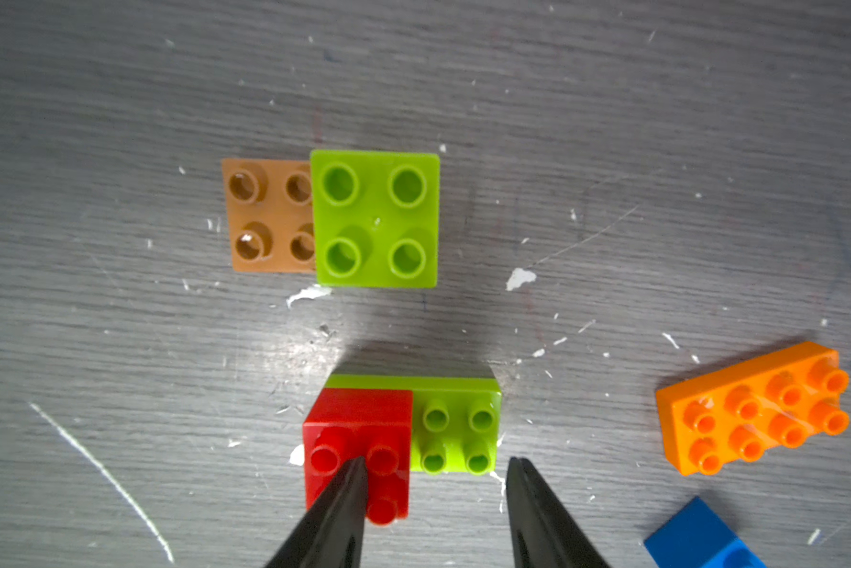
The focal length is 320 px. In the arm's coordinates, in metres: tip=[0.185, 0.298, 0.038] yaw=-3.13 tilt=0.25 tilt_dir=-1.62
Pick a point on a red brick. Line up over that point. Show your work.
Red brick: at (358, 437)
Spot straight below the gripper: (448, 437)
Gap right in the image ≈ -0.026 m
Gap up in the image ≈ 0.010 m
Image right, in the arm's axes = (cos(yaw), sin(yaw)) = (cos(-3.13), sin(-3.13)) = (-1.000, -0.012)
Image up, in the arm's axes = (-sin(yaw), cos(yaw)) = (0.012, -1.000)
Move = gap right × image right + gap up × image up = -0.026 × (-1.000, -0.012) + 0.010 × (0.012, -1.000) = (0.026, -0.010) m
New position = tip + move = (0.185, 0.298) + (0.026, -0.010) = (0.211, 0.288) m
Distance to move = √(0.026² + (-0.010)²) = 0.028 m
Lined up to begin with (within 0.02 m)? 0.028 ≥ 0.02, so no
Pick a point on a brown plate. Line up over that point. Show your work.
Brown plate: at (266, 216)
Spot straight below the gripper: (448, 437)
Gap right in the image ≈ -0.054 m
Gap up in the image ≈ 0.069 m
Image right, in the arm's axes = (cos(yaw), sin(yaw)) = (cos(-3.13), sin(-3.13)) = (-1.000, -0.012)
Image up, in the arm's axes = (-sin(yaw), cos(yaw)) = (0.012, -1.000)
Move = gap right × image right + gap up × image up = -0.054 × (-1.000, -0.012) + 0.069 × (0.012, -1.000) = (0.055, -0.068) m
New position = tip + move = (0.185, 0.298) + (0.055, -0.068) = (0.240, 0.230) m
Distance to move = √(0.055² + (-0.068)²) = 0.087 m
Lined up to begin with (within 0.02 m)? 0.087 ≥ 0.02, so no
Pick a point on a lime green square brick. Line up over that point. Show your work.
Lime green square brick: at (374, 219)
Spot straight below the gripper: (448, 437)
Gap right in the image ≈ -0.019 m
Gap up in the image ≈ 0.068 m
Image right, in the arm's axes = (cos(yaw), sin(yaw)) = (cos(-3.13), sin(-3.13)) = (-1.000, -0.012)
Image up, in the arm's axes = (-sin(yaw), cos(yaw)) = (0.012, -1.000)
Move = gap right × image right + gap up × image up = -0.019 × (-1.000, -0.012) + 0.068 × (0.012, -1.000) = (0.020, -0.068) m
New position = tip + move = (0.185, 0.298) + (0.020, -0.068) = (0.205, 0.230) m
Distance to move = √(0.020² + (-0.068)²) = 0.071 m
Lined up to begin with (within 0.02 m)? 0.071 ≥ 0.02, so no
